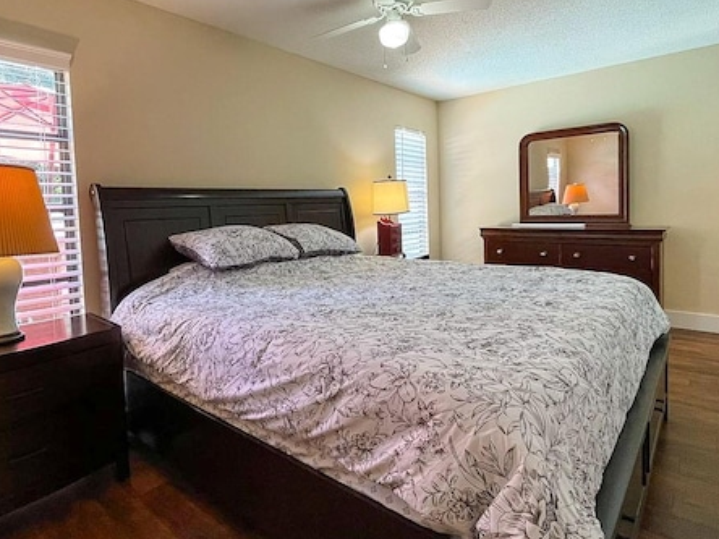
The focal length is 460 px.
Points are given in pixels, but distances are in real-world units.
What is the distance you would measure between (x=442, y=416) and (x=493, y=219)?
4.32 m

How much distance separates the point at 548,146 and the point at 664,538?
3.66m

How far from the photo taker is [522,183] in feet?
15.7

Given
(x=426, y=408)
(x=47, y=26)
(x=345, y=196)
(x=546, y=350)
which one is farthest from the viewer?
(x=345, y=196)

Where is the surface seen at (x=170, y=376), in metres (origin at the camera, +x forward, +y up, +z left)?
(1.84, -0.43, 0.77)

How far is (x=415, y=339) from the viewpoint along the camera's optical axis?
55.1 inches

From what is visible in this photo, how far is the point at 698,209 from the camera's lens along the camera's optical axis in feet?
13.3

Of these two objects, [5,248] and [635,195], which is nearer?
[5,248]

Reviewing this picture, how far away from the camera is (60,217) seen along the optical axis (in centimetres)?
230

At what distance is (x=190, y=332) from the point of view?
177 centimetres

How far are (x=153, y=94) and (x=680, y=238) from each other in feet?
14.3

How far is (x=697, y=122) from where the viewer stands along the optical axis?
12.9ft

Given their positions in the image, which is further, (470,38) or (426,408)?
(470,38)

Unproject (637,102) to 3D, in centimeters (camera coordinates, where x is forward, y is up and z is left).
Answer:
(415, 148, -243)

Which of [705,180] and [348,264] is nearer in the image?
[348,264]

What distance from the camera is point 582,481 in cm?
109

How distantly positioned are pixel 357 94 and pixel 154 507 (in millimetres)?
3503

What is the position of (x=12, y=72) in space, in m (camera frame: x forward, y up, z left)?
(2.07, 0.96, 1.69)

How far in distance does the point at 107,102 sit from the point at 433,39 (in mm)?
2233

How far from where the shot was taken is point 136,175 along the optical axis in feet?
8.37

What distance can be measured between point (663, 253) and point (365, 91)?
2995 millimetres

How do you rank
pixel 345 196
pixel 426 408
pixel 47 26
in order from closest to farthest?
pixel 426 408 < pixel 47 26 < pixel 345 196

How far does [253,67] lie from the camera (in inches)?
125
